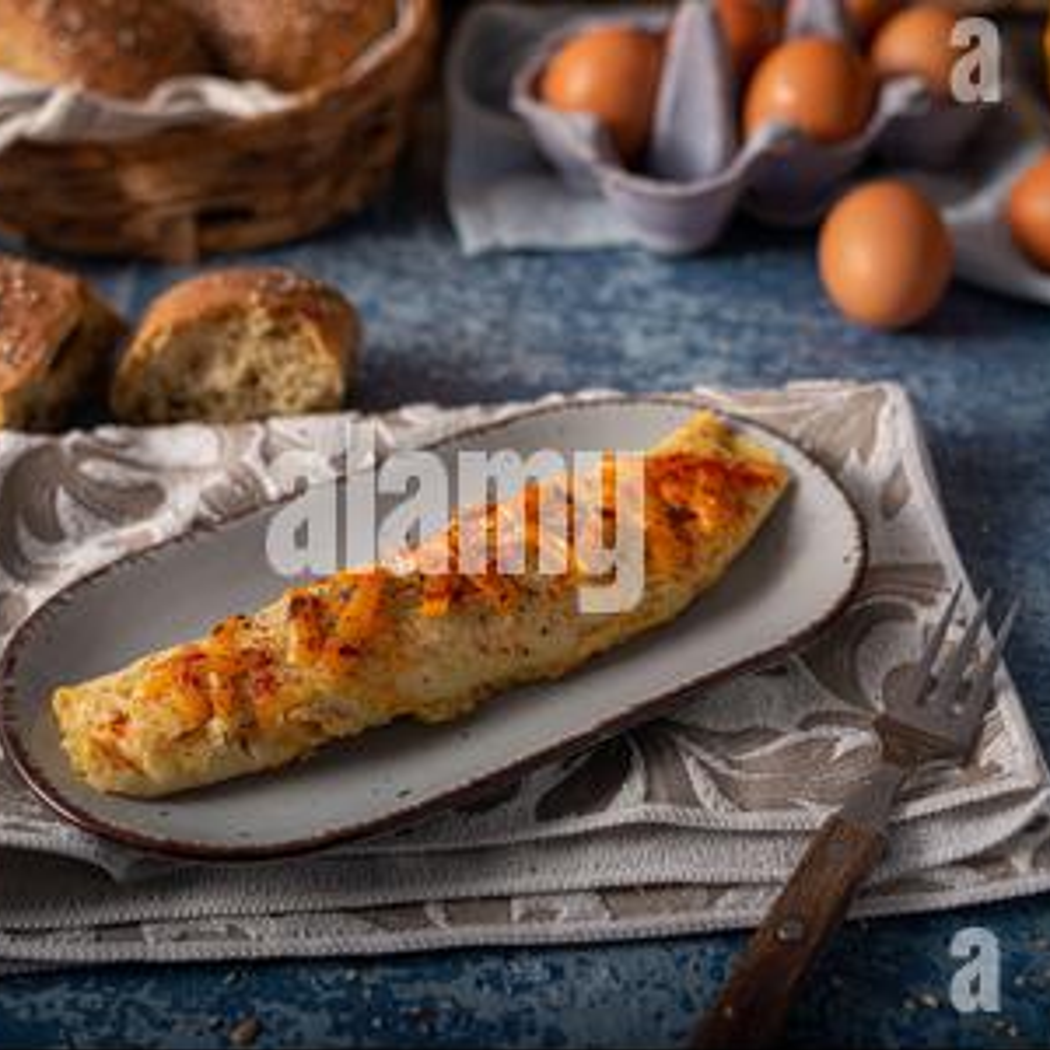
Hey, how wide's the baked omelette? 4.8 cm
how long is the thing, the baked omelette 22.1 cm
How far into the scene is the metal fork, counting from the camera? 75.6 cm
What does the oval ceramic plate measure lengthwise? 26.1 cm
